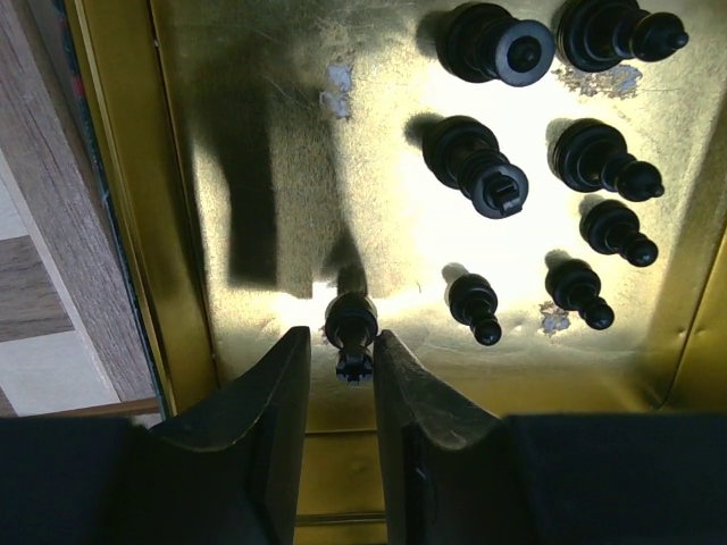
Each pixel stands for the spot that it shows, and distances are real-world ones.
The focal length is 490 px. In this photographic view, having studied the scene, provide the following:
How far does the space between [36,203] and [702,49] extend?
0.588ft

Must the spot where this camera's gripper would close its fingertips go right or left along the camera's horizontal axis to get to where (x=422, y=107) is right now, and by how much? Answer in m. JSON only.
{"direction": "right", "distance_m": 0.024}

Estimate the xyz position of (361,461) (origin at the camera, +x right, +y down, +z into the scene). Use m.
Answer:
(-0.001, 0.069, 0.178)

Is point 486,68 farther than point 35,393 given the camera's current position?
No

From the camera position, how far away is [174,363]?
12.4cm

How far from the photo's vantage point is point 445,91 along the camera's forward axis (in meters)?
0.136

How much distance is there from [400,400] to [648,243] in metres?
0.091

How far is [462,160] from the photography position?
12.5 cm

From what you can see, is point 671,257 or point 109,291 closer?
point 109,291

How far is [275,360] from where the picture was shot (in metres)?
0.111

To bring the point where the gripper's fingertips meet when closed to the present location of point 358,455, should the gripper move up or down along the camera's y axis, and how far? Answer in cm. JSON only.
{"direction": "down", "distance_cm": 4.8}

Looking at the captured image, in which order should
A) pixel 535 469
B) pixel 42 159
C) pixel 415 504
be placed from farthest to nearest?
pixel 42 159 > pixel 415 504 > pixel 535 469

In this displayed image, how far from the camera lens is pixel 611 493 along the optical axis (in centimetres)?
3.1

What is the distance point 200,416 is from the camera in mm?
79

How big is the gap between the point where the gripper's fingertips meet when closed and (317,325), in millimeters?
20

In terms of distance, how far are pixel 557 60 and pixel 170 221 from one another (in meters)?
0.113

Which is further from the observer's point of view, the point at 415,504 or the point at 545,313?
the point at 545,313

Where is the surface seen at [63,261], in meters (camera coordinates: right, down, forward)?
(-0.080, -0.003, 0.128)

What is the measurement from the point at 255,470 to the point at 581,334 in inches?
5.57

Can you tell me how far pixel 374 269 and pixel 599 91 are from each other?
82mm

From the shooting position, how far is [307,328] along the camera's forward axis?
0.492 feet

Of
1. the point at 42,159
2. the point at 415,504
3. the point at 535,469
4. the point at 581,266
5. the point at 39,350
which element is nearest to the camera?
the point at 535,469

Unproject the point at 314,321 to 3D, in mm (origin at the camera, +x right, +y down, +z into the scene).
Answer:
(-17, 17, 166)

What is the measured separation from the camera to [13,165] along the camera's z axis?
11.7 centimetres

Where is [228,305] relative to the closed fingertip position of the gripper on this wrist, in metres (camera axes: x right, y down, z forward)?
(-0.037, -0.009, 0.012)

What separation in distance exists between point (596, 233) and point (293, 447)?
0.110 m

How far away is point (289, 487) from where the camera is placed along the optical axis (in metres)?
0.103
